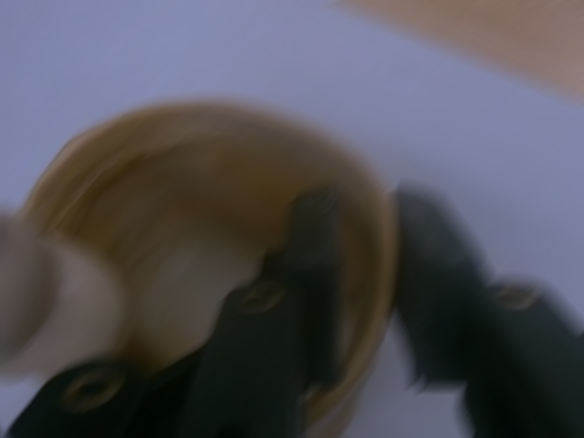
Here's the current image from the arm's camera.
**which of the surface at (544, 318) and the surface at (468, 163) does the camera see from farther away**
The surface at (468, 163)

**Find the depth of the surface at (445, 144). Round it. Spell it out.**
Seven inches

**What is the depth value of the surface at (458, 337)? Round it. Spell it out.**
Three inches

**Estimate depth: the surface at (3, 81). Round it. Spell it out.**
Nine inches

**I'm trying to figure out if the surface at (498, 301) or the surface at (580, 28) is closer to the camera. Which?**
The surface at (498, 301)

